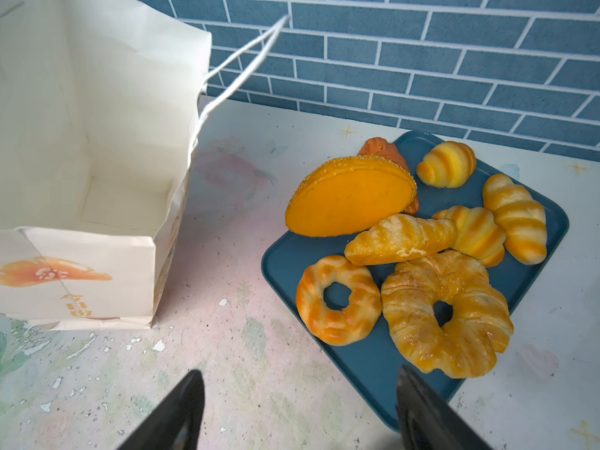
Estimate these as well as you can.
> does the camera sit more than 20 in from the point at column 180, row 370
nope
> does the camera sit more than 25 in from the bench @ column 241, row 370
nope
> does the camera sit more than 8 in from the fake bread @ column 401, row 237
yep
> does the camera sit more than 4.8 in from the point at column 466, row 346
yep
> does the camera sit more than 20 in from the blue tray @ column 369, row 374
nope
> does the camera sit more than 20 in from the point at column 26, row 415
nope
